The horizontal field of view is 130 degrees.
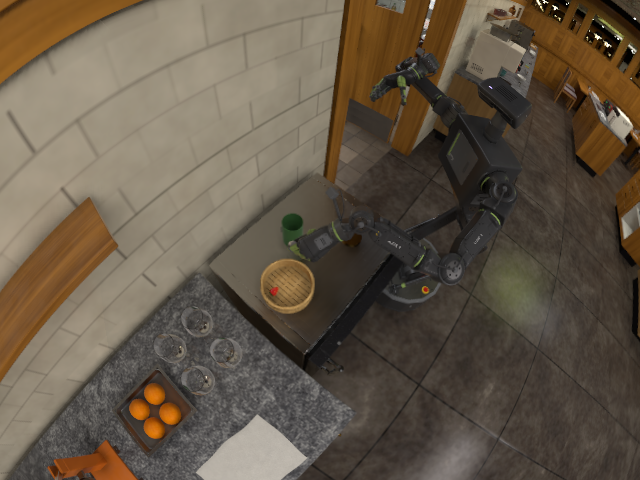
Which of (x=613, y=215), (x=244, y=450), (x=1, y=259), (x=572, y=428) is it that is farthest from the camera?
(x=613, y=215)

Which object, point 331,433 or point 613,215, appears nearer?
point 331,433

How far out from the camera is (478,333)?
174.3cm

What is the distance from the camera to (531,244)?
2.189 metres

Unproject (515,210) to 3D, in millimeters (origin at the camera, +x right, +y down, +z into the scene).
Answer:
(1997, -301, 2387)

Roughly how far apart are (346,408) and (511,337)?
1717 millimetres

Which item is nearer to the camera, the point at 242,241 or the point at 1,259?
the point at 1,259

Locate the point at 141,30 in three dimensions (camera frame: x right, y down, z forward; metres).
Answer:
(-0.315, -0.369, 0.327)

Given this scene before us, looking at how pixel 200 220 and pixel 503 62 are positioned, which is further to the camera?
pixel 503 62

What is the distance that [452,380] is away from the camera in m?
1.571

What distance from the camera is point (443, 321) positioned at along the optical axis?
5.850ft

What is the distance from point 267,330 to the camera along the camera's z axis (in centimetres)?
104.2

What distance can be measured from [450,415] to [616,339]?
238.0 cm

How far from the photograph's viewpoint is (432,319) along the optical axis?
1788mm

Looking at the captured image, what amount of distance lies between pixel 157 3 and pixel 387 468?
84.65 inches

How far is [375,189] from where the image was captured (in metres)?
2.334

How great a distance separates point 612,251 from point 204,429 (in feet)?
14.902

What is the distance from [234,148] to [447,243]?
188.7cm

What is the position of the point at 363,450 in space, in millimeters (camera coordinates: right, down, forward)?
(258, 1251, 1335)

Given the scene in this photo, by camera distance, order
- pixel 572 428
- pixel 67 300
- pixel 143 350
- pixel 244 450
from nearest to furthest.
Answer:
pixel 67 300, pixel 244 450, pixel 143 350, pixel 572 428

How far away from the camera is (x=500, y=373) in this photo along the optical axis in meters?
1.588

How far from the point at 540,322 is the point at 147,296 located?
2.673 metres

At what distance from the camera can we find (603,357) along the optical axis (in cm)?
159.5
